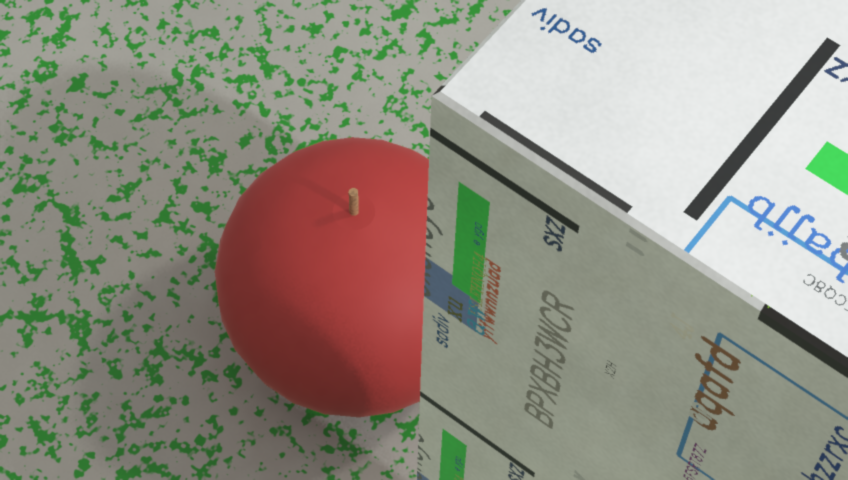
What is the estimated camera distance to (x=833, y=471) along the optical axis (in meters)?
0.239

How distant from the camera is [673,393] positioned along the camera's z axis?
25.2 cm

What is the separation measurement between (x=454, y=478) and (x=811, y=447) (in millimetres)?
105

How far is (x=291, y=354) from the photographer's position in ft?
1.653

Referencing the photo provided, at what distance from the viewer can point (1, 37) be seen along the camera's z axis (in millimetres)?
617

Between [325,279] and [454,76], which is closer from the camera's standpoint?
[454,76]

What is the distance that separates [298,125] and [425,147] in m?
0.042

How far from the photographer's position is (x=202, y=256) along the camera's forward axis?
578 millimetres

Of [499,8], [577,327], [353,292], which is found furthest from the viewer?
[499,8]

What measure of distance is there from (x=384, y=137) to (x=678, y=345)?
0.365 metres

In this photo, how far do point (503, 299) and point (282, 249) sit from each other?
0.241m

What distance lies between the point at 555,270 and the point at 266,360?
0.890ft

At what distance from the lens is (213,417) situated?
0.552 metres

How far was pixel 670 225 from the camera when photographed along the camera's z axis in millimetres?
227

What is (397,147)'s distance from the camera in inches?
20.71

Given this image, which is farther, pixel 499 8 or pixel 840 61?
pixel 499 8

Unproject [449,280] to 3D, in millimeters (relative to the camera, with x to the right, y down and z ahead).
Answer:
(4, 6, 273)

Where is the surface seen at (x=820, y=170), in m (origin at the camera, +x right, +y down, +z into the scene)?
(0.049, -0.009, 0.231)

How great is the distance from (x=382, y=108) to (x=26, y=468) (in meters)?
0.162

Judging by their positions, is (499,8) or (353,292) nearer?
(353,292)

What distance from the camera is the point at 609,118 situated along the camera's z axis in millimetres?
234

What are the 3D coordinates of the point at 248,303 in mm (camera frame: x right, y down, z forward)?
(-47, 17, 507)

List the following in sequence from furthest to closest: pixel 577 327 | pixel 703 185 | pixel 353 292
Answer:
pixel 353 292, pixel 577 327, pixel 703 185
